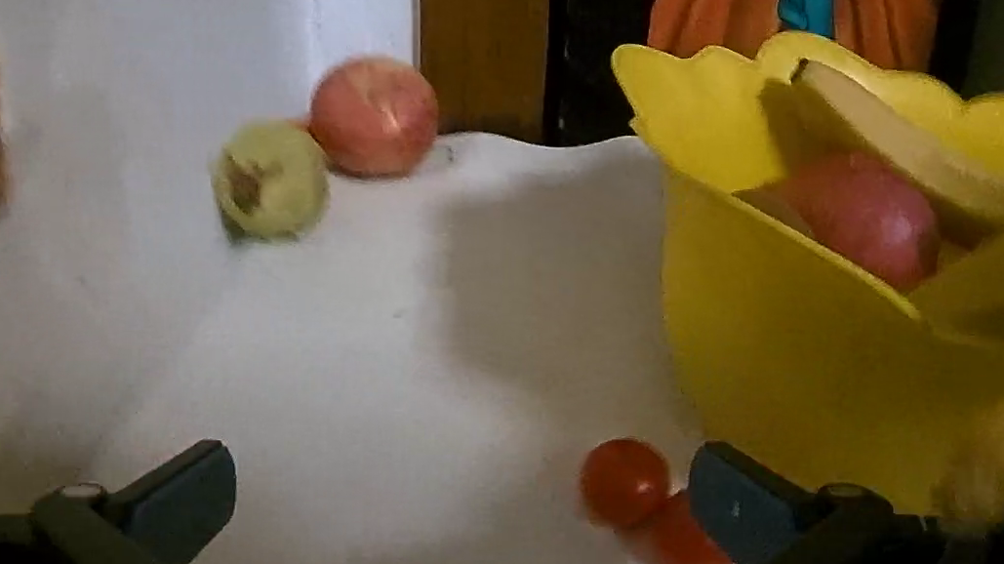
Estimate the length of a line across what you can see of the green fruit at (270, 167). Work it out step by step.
True size ≈ 5.5 cm
Endpoints: (270, 120), (270, 242)
Size in pixels = 242 - 120 = 122 px
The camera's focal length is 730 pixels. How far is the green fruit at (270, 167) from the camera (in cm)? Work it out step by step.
Distance from the camera = focal length × true size / size in pixels = 730 × 5.5 / 122 = 32.9 cm
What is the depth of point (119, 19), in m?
0.212
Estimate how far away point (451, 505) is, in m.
0.198
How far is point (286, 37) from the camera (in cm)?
37.5
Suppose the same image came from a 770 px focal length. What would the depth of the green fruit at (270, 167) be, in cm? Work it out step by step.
Distance from the camera = focal length × true size / size in pixels = 770 × 5.5 / 122 = 34.7 cm
